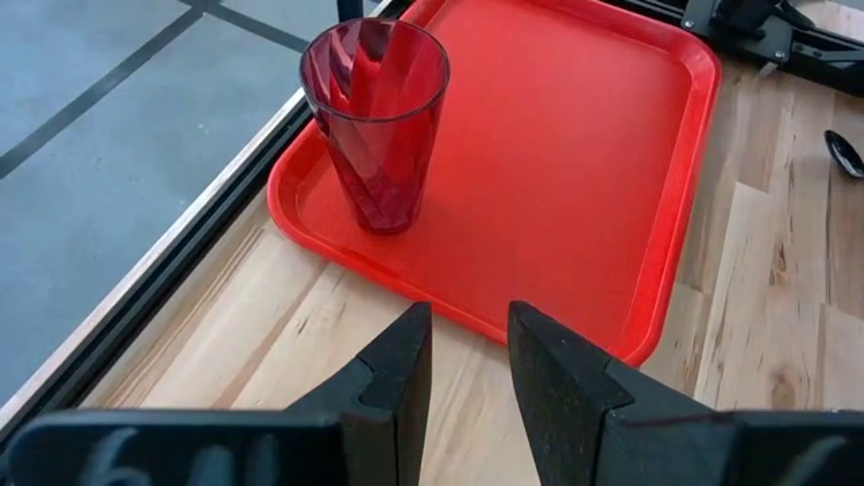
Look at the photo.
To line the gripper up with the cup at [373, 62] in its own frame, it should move 5 cm to the left and 7 cm up.
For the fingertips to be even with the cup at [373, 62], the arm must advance 23 cm.
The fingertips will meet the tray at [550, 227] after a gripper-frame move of 10 cm to the right, 7 cm down and 29 cm forward.
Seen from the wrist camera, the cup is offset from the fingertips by 5 cm to the left.
